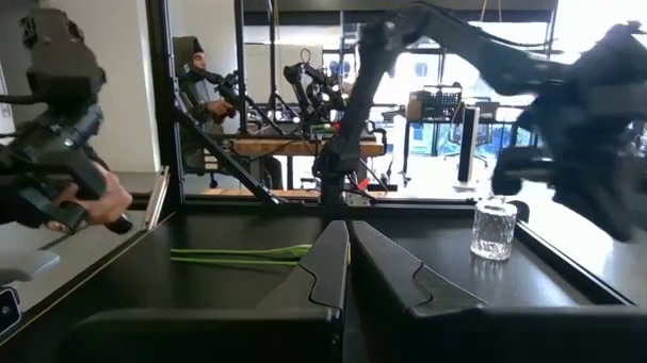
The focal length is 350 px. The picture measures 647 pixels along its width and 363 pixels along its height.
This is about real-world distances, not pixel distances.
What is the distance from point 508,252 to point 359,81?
1.313 feet

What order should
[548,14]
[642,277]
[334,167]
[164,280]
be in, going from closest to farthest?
[164,280] → [334,167] → [642,277] → [548,14]

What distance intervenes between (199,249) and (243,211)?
19.0 centimetres

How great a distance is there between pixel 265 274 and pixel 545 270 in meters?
0.434

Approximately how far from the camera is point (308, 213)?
2.531ft

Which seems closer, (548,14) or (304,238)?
(304,238)

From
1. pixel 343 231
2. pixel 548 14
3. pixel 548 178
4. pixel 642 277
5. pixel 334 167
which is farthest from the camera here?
pixel 548 14

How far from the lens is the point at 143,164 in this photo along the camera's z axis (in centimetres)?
358.1

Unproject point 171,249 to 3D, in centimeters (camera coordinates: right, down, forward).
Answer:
(-26.7, 11.9, 60.3)

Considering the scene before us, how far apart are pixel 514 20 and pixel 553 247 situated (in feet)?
12.639

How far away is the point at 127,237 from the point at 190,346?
0.724 m

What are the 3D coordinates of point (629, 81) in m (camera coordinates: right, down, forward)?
(0.311, -0.102, 0.347)

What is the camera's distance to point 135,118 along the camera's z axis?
3438mm

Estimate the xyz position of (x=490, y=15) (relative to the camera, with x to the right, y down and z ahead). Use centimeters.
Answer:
(176.0, -174.7, 359.8)

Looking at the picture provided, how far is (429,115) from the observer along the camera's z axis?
10.747ft

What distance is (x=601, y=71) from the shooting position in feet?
1.197

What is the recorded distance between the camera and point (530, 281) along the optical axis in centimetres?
50.5

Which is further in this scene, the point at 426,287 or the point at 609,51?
the point at 609,51

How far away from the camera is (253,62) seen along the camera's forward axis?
2942 millimetres

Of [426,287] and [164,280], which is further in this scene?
[164,280]

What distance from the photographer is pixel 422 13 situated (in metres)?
0.535

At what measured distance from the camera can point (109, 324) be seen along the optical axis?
3.4 centimetres

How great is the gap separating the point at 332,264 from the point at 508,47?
483 millimetres
